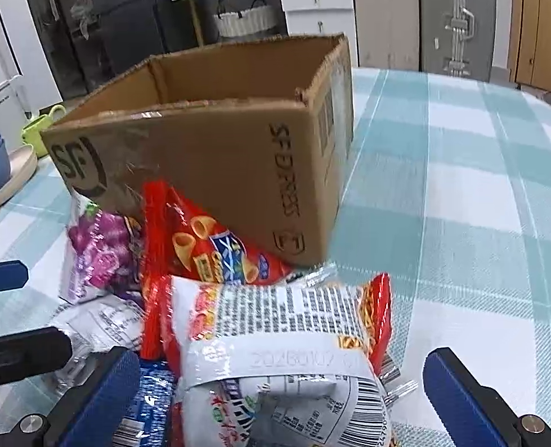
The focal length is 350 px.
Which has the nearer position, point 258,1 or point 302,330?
point 302,330

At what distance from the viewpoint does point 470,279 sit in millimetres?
201

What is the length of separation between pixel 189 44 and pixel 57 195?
2017 mm

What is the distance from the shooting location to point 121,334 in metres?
0.163

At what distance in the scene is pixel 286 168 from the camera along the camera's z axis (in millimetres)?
179

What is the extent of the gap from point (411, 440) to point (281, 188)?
149 millimetres

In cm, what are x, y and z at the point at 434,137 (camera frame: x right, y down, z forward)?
(16.9, -9.6, 33.7)

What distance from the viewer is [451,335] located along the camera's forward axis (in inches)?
6.85

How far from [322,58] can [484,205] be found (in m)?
0.188

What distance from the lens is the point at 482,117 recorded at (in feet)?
1.213

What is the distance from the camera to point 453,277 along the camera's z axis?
0.670 feet

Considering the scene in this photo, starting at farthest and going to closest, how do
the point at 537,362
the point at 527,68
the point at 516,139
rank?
the point at 527,68 > the point at 516,139 > the point at 537,362

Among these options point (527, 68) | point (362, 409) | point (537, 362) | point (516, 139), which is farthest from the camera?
point (527, 68)

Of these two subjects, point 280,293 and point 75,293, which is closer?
point 280,293

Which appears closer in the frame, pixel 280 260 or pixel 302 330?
pixel 302 330

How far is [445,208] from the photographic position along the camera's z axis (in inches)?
9.99

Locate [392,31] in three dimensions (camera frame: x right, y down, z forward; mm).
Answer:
(573, -975, 1472)

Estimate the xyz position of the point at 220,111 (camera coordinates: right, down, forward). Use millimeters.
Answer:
(-28, -57, 167)

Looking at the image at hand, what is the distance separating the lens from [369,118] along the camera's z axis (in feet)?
1.256

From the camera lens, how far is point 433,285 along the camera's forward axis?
0.202m

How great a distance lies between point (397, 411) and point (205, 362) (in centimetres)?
10.6

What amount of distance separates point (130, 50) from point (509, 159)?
2.357 meters

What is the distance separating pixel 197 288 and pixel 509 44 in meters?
2.419
